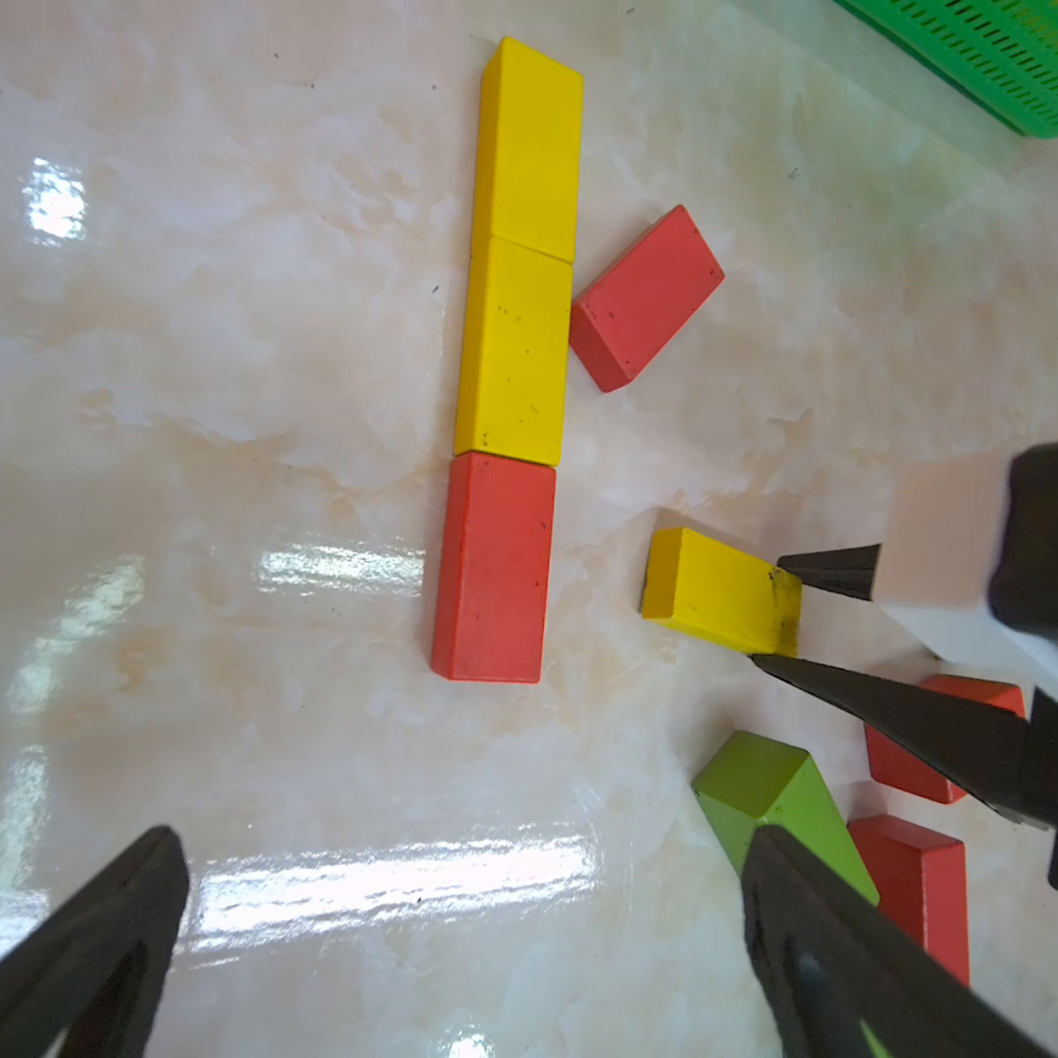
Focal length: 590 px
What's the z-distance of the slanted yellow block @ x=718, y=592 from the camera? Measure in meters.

0.199 meters

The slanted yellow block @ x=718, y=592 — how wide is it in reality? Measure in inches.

1.2 inches

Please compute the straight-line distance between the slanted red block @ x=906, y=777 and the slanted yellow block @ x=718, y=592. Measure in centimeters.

12.2 centimeters

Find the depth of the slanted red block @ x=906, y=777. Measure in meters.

0.236 meters

